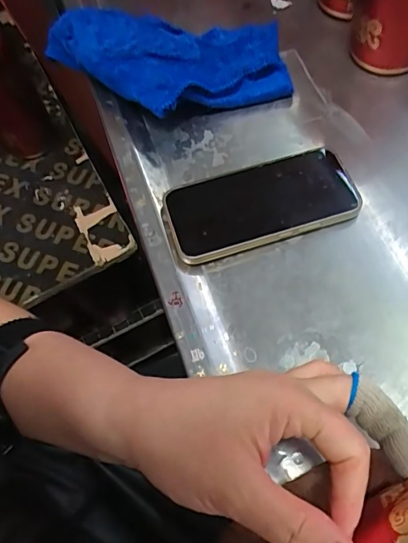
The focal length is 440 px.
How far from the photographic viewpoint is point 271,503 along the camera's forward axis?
18.1cm

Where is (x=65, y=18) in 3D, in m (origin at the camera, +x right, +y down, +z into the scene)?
(-0.132, -0.243, 0.452)

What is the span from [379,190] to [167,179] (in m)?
0.187

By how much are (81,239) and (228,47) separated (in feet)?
0.929

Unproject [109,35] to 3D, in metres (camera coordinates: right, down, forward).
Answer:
(-0.086, -0.217, 0.429)

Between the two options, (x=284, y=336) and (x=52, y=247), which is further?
(x=52, y=247)

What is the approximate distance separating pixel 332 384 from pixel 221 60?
0.333 m

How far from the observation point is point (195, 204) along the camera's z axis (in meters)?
0.378

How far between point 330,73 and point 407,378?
315mm

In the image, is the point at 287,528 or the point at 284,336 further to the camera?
the point at 284,336

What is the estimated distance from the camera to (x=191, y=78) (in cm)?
40.1

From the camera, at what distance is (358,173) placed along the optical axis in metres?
0.390

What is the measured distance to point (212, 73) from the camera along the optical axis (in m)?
0.422

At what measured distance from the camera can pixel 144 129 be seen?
42.8 centimetres

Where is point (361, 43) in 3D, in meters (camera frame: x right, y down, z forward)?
(0.152, -0.220, 0.431)

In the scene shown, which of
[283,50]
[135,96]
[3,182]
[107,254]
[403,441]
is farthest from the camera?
[3,182]

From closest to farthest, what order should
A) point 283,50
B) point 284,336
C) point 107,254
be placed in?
point 284,336 < point 283,50 < point 107,254

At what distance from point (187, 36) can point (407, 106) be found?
232 millimetres

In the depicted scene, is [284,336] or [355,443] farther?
[284,336]

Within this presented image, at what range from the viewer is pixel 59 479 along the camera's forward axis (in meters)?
0.345

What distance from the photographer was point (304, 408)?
20.2 centimetres

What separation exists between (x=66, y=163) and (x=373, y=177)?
423 mm

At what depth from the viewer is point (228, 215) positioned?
367 millimetres
